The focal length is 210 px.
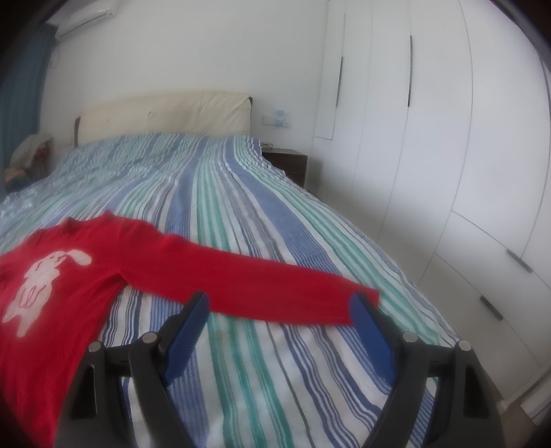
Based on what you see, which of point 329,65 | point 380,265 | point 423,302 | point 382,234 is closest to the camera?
point 423,302

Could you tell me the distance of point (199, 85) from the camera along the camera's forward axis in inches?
54.66

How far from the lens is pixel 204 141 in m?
1.347

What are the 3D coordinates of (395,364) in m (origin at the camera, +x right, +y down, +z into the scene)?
(0.044, 0.047, 0.059)

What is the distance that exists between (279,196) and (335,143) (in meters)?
1.371

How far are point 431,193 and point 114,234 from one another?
115.4 cm

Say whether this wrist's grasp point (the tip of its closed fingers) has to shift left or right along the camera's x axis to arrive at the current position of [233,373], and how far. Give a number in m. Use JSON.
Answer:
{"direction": "left", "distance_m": 0.041}

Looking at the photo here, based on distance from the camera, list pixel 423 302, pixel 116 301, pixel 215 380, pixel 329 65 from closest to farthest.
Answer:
pixel 215 380 → pixel 116 301 → pixel 423 302 → pixel 329 65

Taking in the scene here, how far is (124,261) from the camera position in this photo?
0.250 m

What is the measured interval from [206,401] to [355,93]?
1732 millimetres

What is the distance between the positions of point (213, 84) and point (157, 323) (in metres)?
1.928

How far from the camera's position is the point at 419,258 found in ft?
2.925

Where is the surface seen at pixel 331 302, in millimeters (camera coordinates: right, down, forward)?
(64, 78, 239)

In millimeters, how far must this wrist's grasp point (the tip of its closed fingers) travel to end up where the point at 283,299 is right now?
118

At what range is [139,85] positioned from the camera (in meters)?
1.192

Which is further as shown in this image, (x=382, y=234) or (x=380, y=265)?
(x=382, y=234)

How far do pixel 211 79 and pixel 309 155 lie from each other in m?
1.234

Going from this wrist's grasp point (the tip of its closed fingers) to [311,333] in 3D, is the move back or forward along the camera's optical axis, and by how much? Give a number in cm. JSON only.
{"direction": "forward", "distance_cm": 7.6}

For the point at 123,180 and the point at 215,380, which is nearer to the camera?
the point at 215,380

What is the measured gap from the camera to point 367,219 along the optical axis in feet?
4.278

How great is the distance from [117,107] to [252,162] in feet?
4.692

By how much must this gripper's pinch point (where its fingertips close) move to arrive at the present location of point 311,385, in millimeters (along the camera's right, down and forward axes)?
(29, 94, 24)

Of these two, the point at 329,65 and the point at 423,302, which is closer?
the point at 423,302

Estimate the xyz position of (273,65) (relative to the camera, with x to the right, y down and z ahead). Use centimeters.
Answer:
(-4.0, -158.5, 148.3)

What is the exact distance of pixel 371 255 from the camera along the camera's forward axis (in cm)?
32.9

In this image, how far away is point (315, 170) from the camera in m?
1.984

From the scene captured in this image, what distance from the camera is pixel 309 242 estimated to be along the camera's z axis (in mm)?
352
